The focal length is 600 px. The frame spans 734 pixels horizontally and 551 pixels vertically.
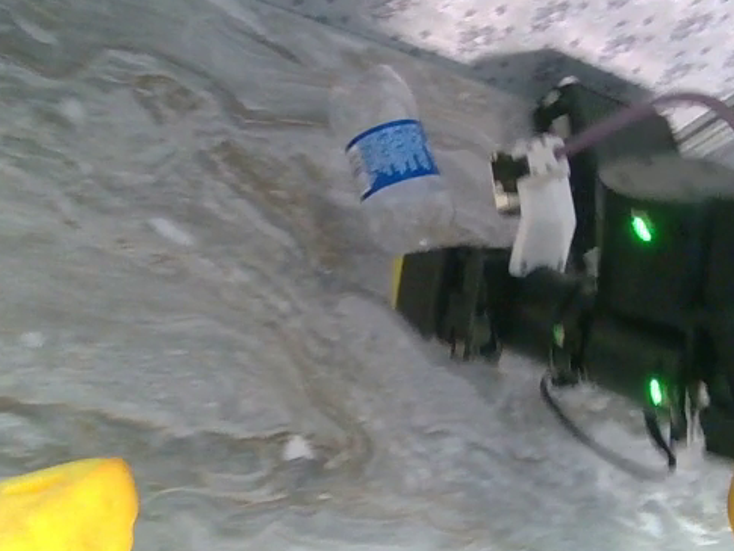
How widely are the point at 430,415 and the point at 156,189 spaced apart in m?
0.27

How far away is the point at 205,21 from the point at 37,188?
0.725 feet

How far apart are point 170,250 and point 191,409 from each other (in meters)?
0.11

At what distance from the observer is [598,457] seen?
55.0 cm

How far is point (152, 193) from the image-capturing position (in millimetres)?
446

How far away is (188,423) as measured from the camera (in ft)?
1.29

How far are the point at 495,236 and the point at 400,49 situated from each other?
0.25 meters

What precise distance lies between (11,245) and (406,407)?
0.967 ft

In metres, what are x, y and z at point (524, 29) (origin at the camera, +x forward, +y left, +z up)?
(0.661, -0.181, 0.282)

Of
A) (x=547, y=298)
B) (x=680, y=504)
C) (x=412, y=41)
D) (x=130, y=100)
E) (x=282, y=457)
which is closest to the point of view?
(x=547, y=298)

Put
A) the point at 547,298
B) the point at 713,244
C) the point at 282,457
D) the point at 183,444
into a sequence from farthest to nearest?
1. the point at 282,457
2. the point at 183,444
3. the point at 547,298
4. the point at 713,244

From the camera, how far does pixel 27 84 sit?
435 millimetres

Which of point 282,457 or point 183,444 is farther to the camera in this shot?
point 282,457

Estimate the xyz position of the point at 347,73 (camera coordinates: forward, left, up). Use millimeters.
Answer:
(594, 19, 202)

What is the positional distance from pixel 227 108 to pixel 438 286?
26.7 centimetres

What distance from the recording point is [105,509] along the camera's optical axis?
0.296 feet

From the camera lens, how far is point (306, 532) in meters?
0.40

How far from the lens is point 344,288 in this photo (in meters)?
0.49

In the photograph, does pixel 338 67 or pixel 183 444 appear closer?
pixel 183 444

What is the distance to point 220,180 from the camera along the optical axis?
47.6 cm

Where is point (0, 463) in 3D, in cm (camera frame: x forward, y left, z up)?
(34.2, 19.9, -10.3)

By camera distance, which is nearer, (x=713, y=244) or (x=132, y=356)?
(x=713, y=244)

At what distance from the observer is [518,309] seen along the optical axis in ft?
1.07
